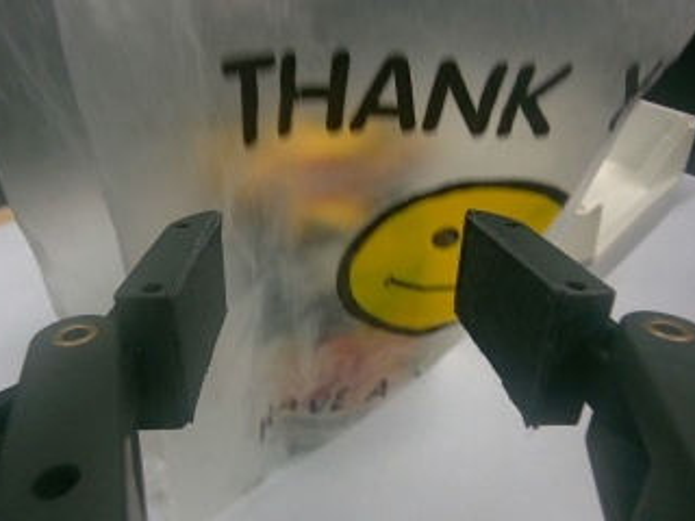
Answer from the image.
Query: From where this photo was taken, how far away is the spot at (654,272)?
a. 25 cm
b. 13 cm
c. 47 cm
Result: c. 47 cm
Query: Estimate how far from the lens the spot at (127,372) is.
a. 7 cm
b. 15 cm
Result: a. 7 cm
Query: What's the distance from my viewpoint to the spot at (641,448)?
a. 7 cm
b. 3 cm
Result: a. 7 cm
Query: Now determine: the spot at (348,376) or the spot at (198,202), which is farther from the camera?
a. the spot at (198,202)
b. the spot at (348,376)
Result: b. the spot at (348,376)
Query: how far away is the spot at (504,335) from the camera in this shot
a. 1 cm
b. 3 cm
c. 5 cm
d. 9 cm
Result: d. 9 cm
Query: Is the separation between the spot at (211,189) and the camera under 9.6 cm?
a. Yes
b. No
Result: b. No
